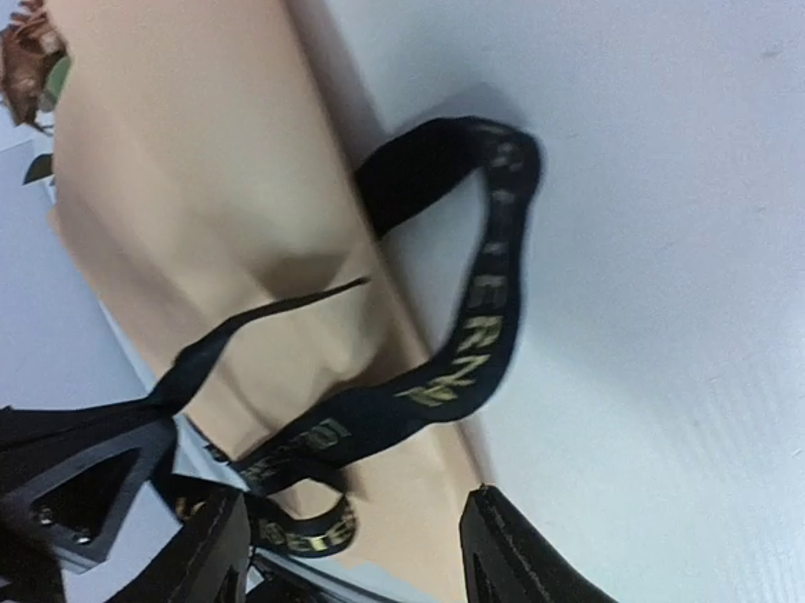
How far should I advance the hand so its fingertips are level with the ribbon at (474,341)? 2.0cm
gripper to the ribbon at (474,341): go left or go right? right
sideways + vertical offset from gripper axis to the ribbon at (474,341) right by 2.3cm, up by 3.1cm
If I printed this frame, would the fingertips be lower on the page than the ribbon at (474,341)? yes
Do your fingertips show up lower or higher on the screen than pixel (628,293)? lower
